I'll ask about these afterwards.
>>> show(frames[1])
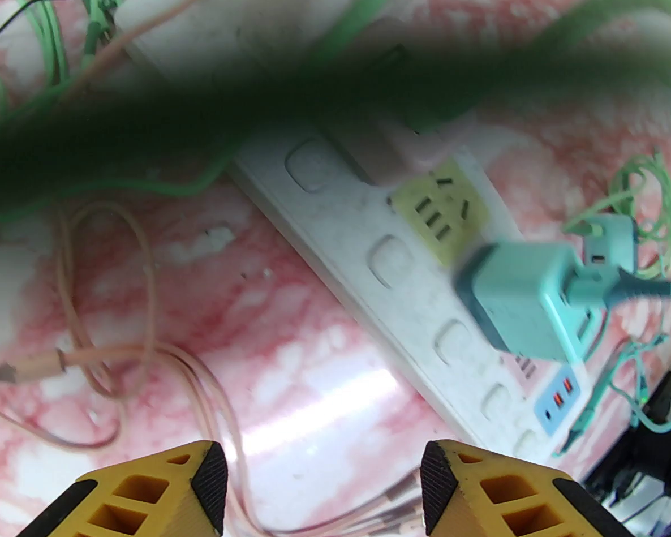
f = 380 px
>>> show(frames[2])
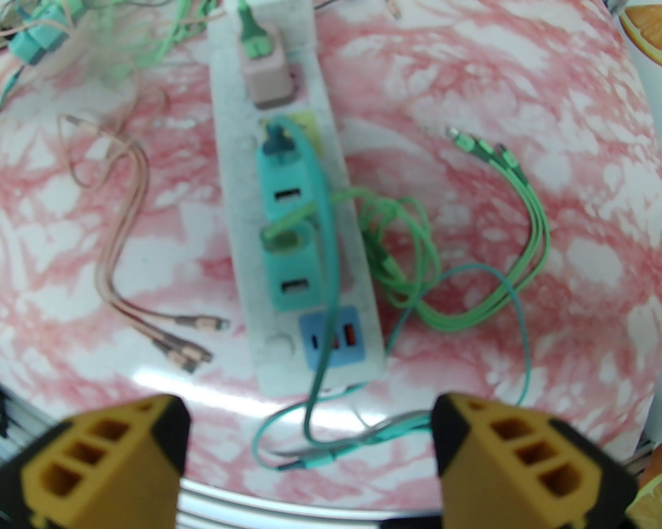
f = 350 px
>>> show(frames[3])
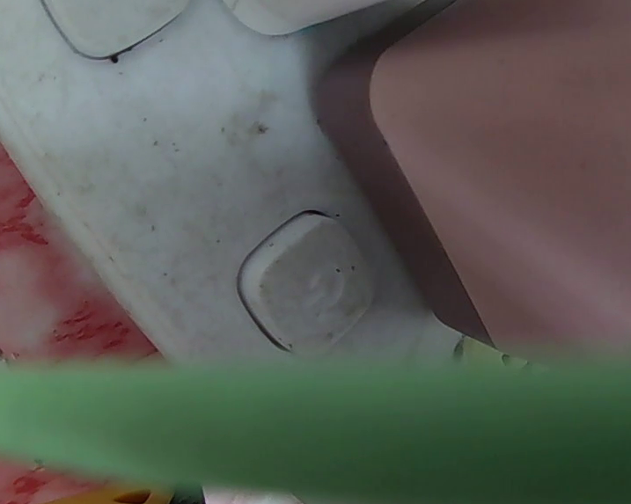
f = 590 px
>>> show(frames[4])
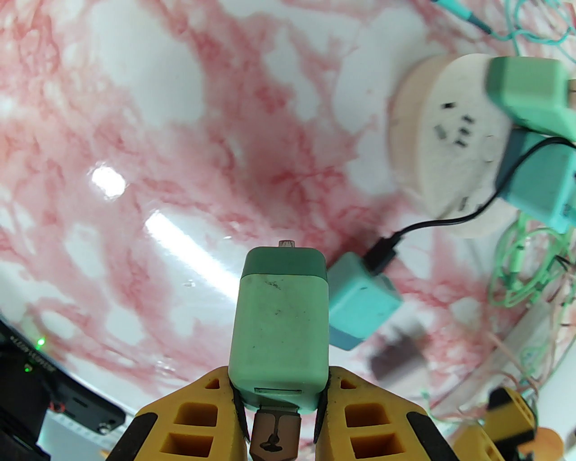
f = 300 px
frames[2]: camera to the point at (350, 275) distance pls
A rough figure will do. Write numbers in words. One hundred ninety-eight millimetres
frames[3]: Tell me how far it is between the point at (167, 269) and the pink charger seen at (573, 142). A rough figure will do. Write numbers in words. Forty-three millimetres
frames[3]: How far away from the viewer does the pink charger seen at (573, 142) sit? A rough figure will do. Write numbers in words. Thirty-nine millimetres
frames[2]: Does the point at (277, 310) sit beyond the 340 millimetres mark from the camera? Nope
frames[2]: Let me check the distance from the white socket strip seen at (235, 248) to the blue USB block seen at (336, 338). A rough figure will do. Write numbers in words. Seventy-nine millimetres
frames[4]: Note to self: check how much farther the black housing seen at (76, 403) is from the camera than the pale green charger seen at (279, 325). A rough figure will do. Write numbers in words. One hundred seven millimetres
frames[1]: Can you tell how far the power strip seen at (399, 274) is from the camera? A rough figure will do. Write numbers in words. One hundred thirty-four millimetres
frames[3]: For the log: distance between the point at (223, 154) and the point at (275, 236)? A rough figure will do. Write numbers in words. Eleven millimetres
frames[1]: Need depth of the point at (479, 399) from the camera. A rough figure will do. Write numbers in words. One hundred forty-nine millimetres
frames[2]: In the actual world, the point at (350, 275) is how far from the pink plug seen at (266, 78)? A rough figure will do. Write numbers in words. One hundred twenty-four millimetres
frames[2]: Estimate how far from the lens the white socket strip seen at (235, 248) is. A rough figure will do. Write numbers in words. Two hundred four millimetres
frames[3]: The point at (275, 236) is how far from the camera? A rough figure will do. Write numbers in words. Sixty-eight millimetres
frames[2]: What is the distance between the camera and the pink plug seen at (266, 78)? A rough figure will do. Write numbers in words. One hundred seventy-seven millimetres
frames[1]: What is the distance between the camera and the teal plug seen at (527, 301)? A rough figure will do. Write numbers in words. One hundred seven millimetres
